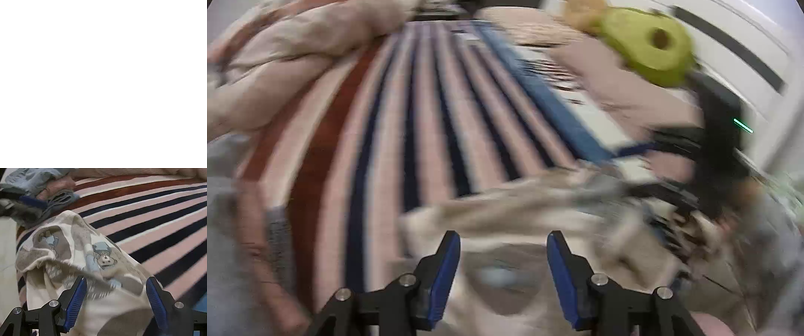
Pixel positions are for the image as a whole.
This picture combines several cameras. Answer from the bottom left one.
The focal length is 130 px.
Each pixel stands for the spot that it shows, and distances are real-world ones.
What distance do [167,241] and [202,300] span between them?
15.9 cm

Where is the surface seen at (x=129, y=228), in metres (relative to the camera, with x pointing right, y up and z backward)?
(0.063, 0.057, -0.315)

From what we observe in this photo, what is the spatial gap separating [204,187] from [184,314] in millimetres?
793

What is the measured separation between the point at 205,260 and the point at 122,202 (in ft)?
0.990

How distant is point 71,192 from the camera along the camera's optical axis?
343 millimetres

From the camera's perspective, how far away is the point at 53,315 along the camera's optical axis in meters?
0.072

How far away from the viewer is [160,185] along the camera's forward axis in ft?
1.594

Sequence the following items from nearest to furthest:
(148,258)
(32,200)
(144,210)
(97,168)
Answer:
(32,200)
(148,258)
(144,210)
(97,168)

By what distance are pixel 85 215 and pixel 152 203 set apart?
0.221 meters

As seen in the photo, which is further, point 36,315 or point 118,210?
point 118,210

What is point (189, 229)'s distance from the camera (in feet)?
0.992

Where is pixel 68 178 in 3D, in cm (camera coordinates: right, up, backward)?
(-10.2, 20.2, -31.3)

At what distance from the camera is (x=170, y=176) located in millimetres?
582

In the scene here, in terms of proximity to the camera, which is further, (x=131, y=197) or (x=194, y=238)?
(x=131, y=197)

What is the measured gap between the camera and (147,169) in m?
0.552

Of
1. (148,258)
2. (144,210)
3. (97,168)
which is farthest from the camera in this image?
(97,168)

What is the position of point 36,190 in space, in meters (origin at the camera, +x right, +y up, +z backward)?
(-0.169, 0.145, -0.263)

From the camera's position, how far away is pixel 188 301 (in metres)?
0.187

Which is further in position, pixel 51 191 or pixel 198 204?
pixel 198 204

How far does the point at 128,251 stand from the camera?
0.887 feet

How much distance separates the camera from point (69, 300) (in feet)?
0.291

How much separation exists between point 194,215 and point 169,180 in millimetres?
319

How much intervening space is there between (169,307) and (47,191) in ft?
1.098
